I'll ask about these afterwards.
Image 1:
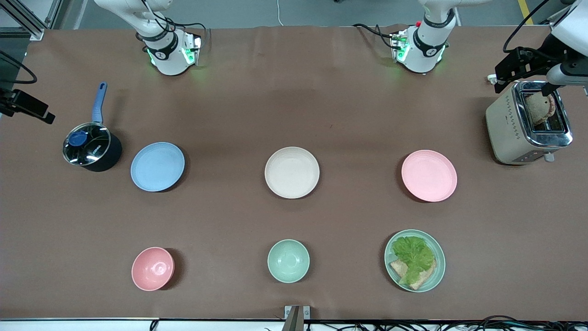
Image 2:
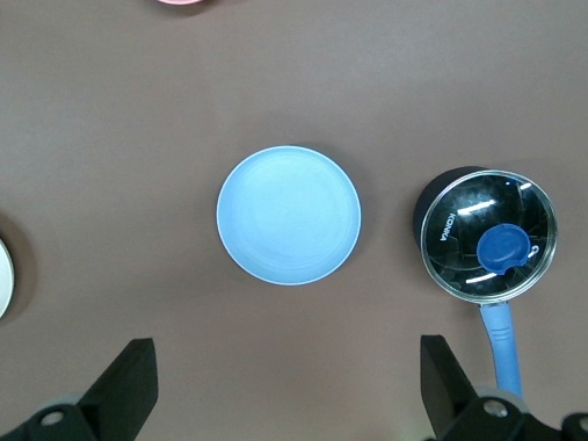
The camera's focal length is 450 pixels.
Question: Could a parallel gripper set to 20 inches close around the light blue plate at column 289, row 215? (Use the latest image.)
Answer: yes

